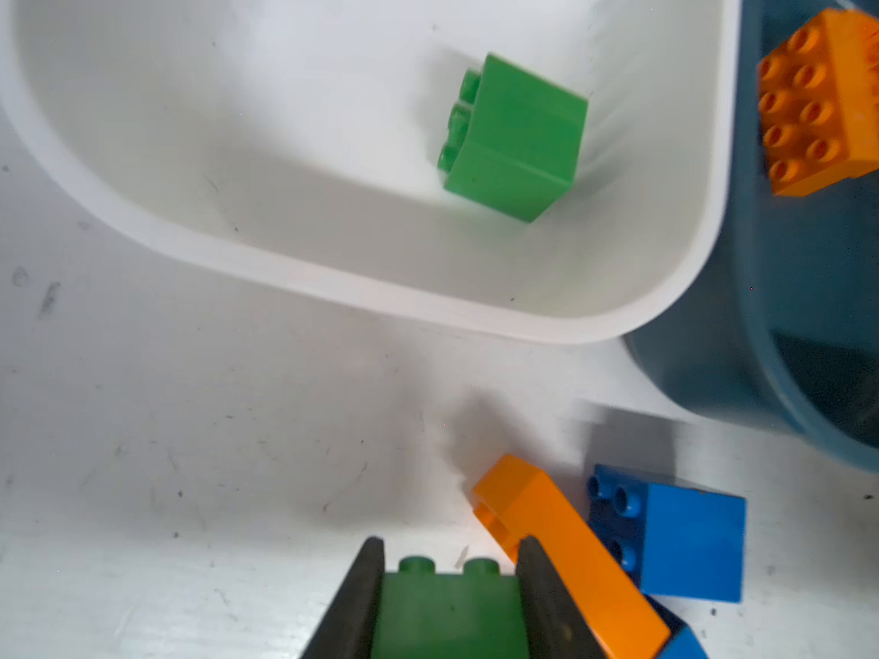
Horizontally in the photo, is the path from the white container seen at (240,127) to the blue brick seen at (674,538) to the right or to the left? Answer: right
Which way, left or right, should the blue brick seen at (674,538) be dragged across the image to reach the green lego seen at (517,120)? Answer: left
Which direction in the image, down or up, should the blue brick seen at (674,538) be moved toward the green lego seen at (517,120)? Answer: up
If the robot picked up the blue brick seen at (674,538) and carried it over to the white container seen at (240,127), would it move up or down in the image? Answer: up
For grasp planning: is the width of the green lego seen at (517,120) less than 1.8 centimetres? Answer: nope
